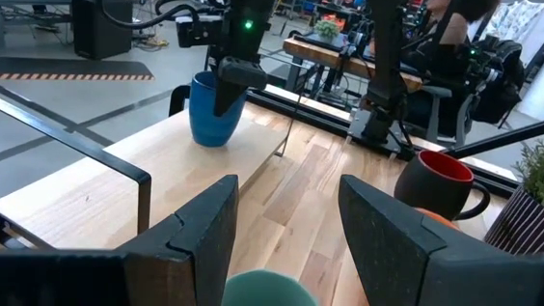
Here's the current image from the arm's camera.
Determine how far the end effector tips are from the blue mug at 214,127. (Unit: millimeters) -> approx. 384 mm
hmm, the teal green ceramic mug at 257,288... left of my hand or right? -> left
Where's the dark mug at 434,184 relative to the claw, left or right? -> right
Along the approach direction, how far is the teal green ceramic mug at 257,288 past the fingertips in millimeters? -> approx. 100 mm
